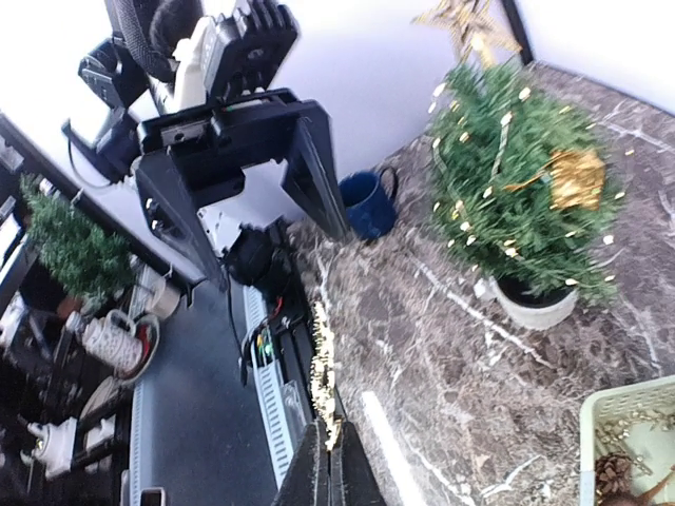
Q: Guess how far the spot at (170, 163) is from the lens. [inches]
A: I'd say 6.6in.
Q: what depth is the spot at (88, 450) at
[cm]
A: The camera is 66.3cm from the spot at (88, 450).
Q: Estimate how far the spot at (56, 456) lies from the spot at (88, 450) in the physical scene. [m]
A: Around 0.117m.
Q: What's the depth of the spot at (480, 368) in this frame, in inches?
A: Its depth is about 14.9in.
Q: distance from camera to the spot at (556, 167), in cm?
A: I'd say 19.3cm.
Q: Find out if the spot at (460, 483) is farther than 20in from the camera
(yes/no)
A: No.
